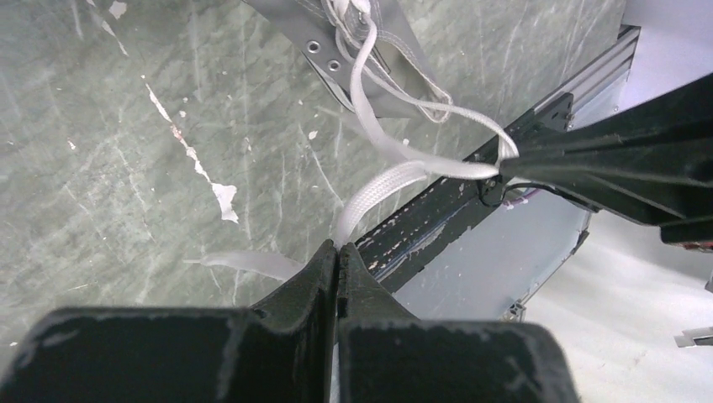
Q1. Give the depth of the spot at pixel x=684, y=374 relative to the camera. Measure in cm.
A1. About 120.4 centimetres

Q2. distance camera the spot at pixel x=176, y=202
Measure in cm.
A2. About 24.2 centimetres

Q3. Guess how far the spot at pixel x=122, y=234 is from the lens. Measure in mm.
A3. About 230 millimetres

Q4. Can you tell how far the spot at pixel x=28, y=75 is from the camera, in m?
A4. About 0.171 metres

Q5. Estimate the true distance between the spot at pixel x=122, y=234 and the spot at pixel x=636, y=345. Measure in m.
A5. About 1.625 metres

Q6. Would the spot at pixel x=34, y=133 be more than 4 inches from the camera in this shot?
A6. Yep

